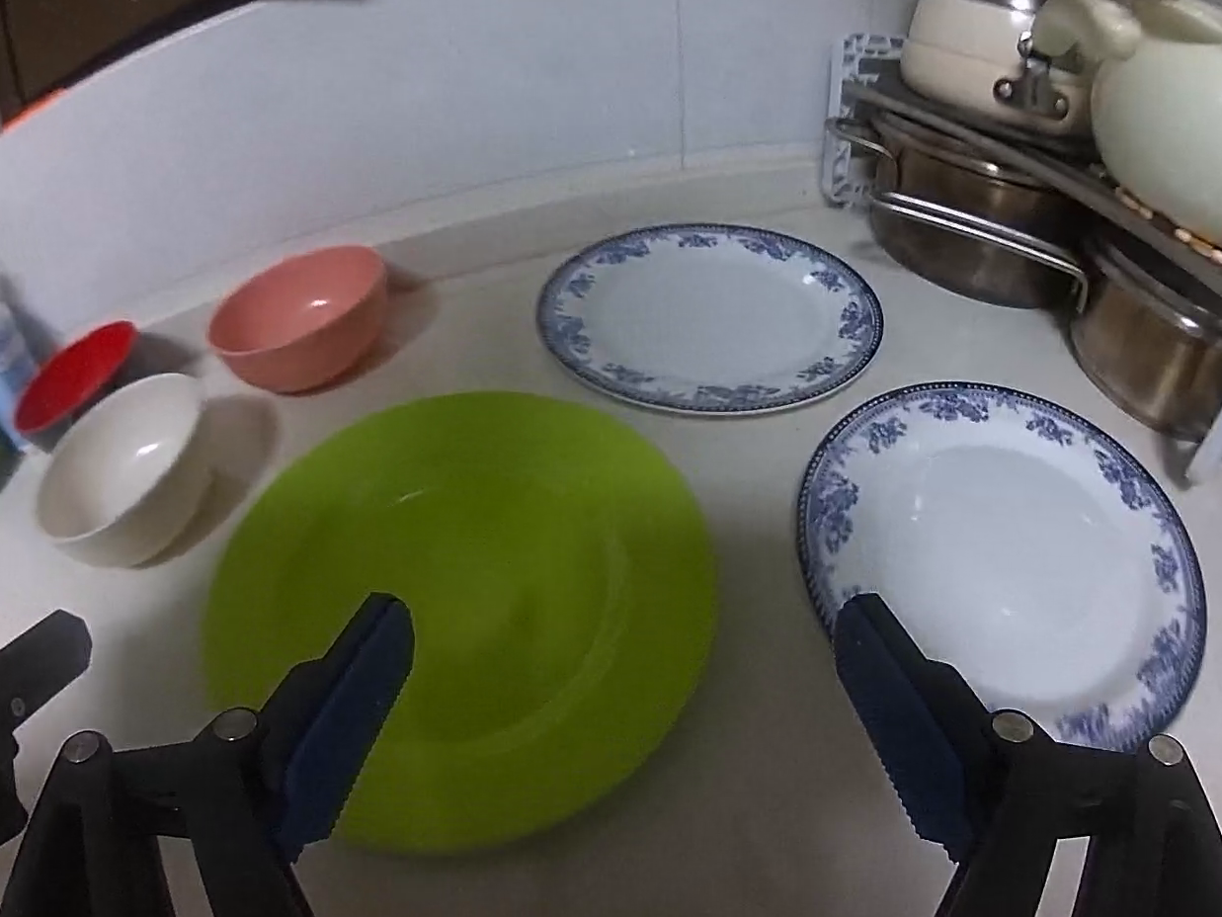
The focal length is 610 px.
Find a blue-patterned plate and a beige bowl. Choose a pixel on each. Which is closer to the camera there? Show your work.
Blue-patterned plate: pixel (715, 320), depth ≈ 35.9 cm
Beige bowl: pixel (128, 476), depth ≈ 27.0 cm
Depths: 27.0 < 35.9
Closer: beige bowl
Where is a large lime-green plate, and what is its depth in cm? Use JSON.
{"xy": [545, 551], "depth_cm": 23.8}
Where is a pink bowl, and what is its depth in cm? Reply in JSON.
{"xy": [271, 324], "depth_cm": 35.4}
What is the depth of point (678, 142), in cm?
42.6
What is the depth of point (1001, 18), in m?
0.26
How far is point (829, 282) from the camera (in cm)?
37.2
